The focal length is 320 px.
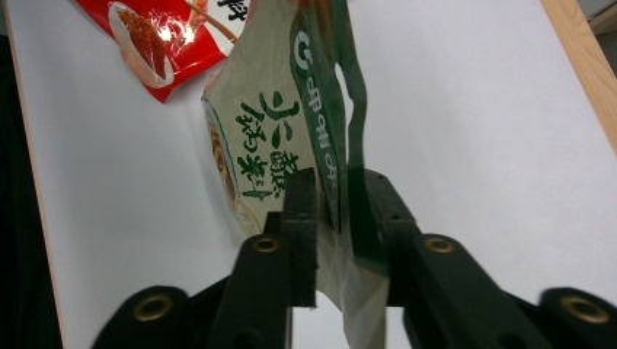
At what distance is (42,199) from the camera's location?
20.9 centimetres

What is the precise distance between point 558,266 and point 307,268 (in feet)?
1.008

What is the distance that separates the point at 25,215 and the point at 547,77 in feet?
1.611

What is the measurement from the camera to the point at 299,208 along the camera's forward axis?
79 millimetres

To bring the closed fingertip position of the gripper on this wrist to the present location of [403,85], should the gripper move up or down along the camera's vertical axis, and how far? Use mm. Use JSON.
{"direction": "up", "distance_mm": 87}

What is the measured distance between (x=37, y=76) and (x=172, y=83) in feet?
0.314

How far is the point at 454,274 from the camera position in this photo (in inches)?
2.31

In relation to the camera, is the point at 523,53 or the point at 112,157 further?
the point at 523,53

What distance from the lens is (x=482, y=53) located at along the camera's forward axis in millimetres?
314

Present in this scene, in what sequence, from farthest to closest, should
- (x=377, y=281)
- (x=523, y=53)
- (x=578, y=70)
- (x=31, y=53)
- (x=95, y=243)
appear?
1. (x=578, y=70)
2. (x=523, y=53)
3. (x=31, y=53)
4. (x=95, y=243)
5. (x=377, y=281)

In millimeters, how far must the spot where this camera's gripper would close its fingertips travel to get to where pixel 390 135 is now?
175

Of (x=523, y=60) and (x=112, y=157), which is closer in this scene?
(x=112, y=157)

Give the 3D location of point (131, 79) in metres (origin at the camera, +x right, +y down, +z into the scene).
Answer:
(-0.134, -0.072, 0.238)

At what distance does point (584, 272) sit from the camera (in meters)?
0.278

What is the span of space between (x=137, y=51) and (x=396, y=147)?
216 millimetres

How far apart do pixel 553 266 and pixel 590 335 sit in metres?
0.289

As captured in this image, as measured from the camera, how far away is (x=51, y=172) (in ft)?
0.701

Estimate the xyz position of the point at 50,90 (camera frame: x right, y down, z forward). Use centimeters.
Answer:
(-18.5, -6.0, 22.5)

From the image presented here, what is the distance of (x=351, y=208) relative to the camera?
3.12 inches

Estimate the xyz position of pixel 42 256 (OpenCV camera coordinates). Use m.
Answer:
(-0.201, 0.063, 0.239)

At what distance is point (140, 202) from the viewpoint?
22.0cm

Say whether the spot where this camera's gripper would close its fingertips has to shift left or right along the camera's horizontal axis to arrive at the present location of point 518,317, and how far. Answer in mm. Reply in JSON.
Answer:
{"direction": "right", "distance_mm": 24}

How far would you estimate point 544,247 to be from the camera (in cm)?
27.6

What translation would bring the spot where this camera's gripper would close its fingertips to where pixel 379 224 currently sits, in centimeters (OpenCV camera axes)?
(0.8, 0.6, -3.6)

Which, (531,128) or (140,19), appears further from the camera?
(531,128)

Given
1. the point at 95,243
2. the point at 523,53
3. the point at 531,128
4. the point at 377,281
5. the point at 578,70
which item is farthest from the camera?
the point at 578,70
